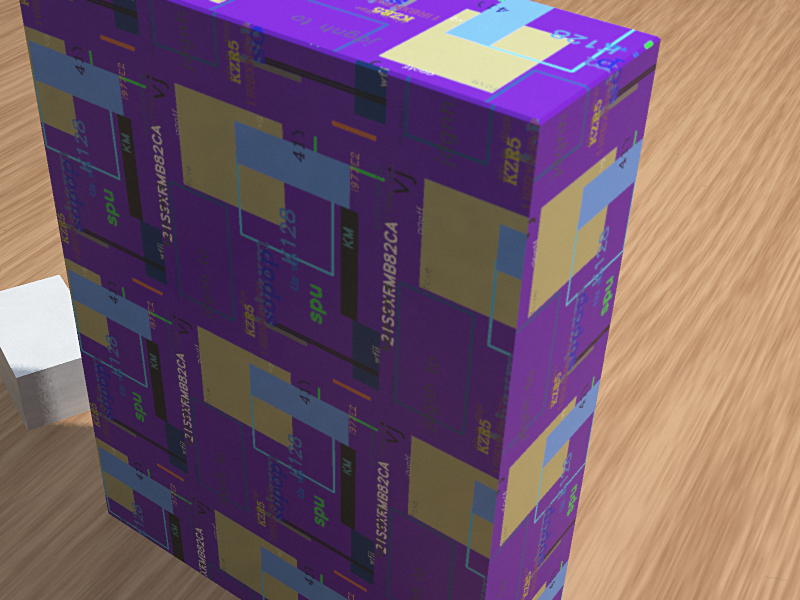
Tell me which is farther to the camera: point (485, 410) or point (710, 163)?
point (710, 163)

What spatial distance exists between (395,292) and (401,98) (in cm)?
5.2

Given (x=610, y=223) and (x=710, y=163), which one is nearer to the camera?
(x=610, y=223)

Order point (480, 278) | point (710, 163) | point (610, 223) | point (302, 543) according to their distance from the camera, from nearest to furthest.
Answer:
1. point (480, 278)
2. point (610, 223)
3. point (302, 543)
4. point (710, 163)

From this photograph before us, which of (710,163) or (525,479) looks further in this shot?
(710,163)

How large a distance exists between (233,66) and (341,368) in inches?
3.35

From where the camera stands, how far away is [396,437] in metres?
0.303

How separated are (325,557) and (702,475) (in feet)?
0.598

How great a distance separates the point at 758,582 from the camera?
41.5 centimetres

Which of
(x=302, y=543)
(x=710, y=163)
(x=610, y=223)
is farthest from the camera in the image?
(x=710, y=163)

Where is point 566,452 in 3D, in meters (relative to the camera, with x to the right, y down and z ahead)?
(0.048, 0.044, 0.326)

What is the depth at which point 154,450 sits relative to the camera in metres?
0.386

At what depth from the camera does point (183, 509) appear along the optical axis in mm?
394

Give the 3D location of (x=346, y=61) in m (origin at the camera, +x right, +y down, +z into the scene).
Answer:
(-0.012, -0.053, 0.250)

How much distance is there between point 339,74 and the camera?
0.253 m

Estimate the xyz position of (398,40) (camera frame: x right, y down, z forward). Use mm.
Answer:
(0, -60, 258)

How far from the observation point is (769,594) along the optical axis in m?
0.411

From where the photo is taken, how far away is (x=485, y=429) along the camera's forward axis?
280 mm

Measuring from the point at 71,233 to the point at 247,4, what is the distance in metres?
0.115

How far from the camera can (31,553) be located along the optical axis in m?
0.415

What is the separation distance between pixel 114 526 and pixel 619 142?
25.8cm

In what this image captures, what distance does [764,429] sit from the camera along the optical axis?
0.484m

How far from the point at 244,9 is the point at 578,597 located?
0.808 ft
